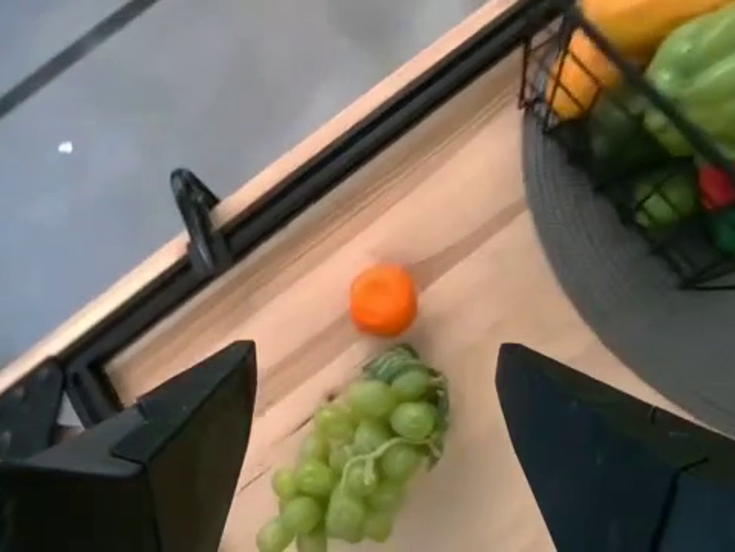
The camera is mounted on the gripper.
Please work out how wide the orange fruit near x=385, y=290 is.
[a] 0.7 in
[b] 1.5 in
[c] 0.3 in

b

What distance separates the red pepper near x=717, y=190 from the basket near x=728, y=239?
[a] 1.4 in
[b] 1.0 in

a

